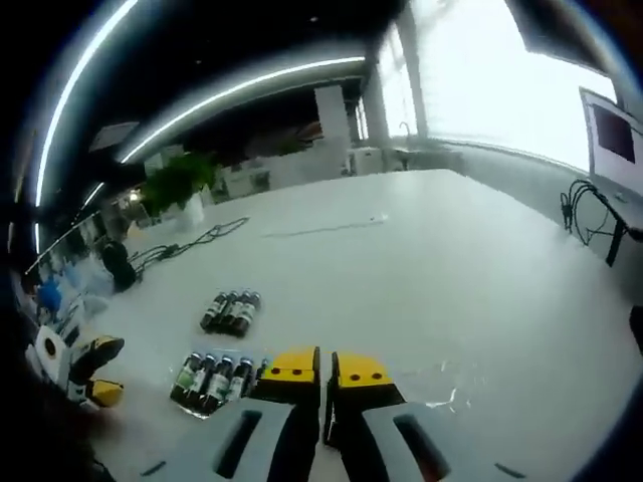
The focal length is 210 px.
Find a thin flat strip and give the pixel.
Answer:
[322,228]

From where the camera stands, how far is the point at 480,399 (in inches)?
4.29

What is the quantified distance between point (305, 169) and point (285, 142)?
390.2 cm

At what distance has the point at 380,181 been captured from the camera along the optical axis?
2.661 ft

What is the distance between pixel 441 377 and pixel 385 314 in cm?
9.9

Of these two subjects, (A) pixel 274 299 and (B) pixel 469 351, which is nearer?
(B) pixel 469 351

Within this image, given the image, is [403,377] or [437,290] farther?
[437,290]

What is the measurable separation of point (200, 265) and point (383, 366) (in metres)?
0.432

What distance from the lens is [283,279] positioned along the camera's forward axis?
0.322m

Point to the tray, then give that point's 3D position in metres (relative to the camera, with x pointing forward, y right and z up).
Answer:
(212,377), at (0.153, -0.117, -0.127)

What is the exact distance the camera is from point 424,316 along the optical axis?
0.210m

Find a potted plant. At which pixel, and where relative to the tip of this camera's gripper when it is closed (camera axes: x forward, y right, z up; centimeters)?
(176, 182), offset (50.8, -62.2, 30.7)

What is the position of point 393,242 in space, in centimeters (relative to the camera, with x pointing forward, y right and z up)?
(36.5, 10.7, 0.8)

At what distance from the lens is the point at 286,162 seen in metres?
1.296

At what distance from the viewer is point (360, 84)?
4016mm

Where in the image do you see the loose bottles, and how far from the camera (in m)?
(231,310), 0.245 m

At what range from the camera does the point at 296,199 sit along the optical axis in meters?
0.749

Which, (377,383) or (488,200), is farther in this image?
(488,200)

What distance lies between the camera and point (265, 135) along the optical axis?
4.395 metres

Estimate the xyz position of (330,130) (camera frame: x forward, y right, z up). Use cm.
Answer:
(448.5, -6.8, 276.0)

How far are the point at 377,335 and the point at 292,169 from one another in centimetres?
128.7
